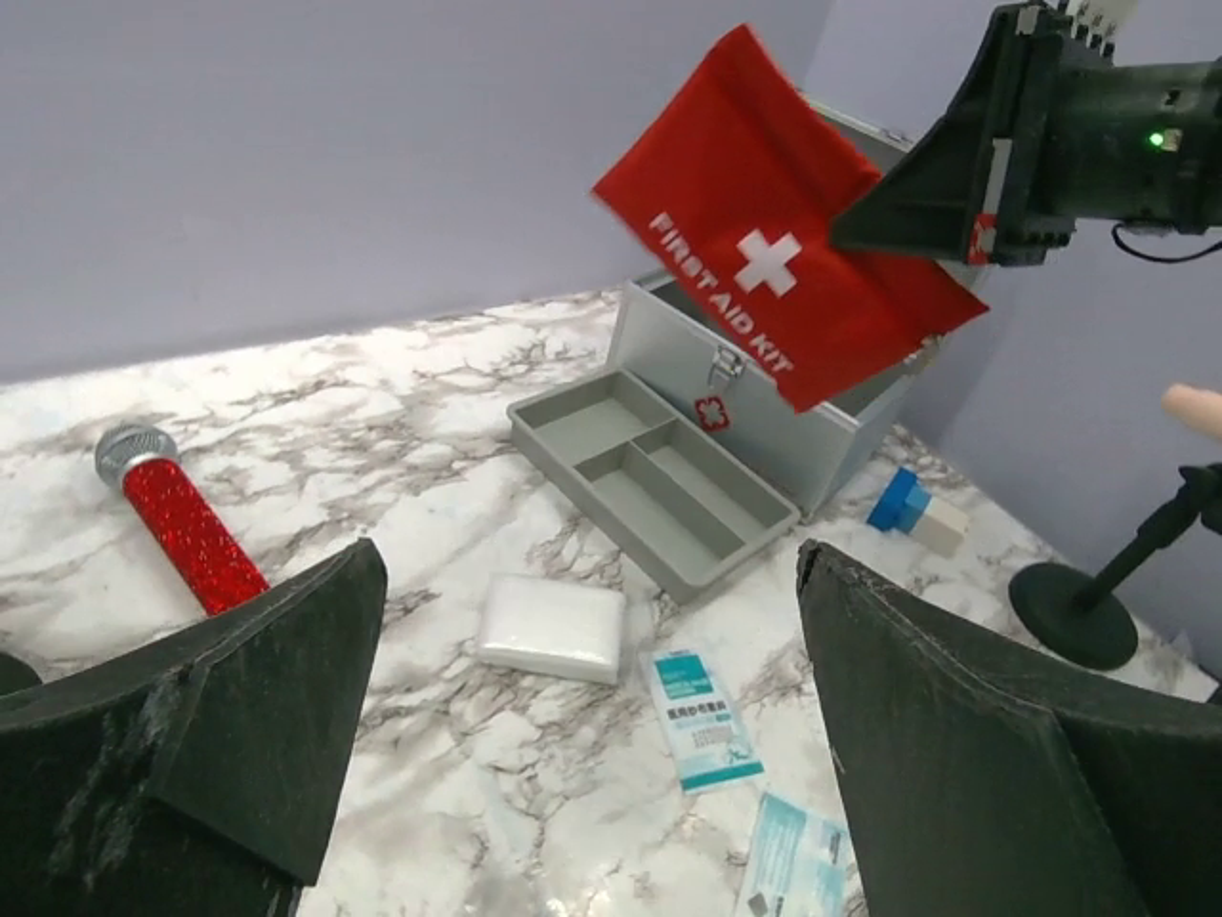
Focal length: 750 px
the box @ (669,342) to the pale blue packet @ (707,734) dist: 35 centimeters
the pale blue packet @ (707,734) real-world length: 10 centimeters
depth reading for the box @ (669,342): 69 centimeters
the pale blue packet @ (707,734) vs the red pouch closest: The red pouch
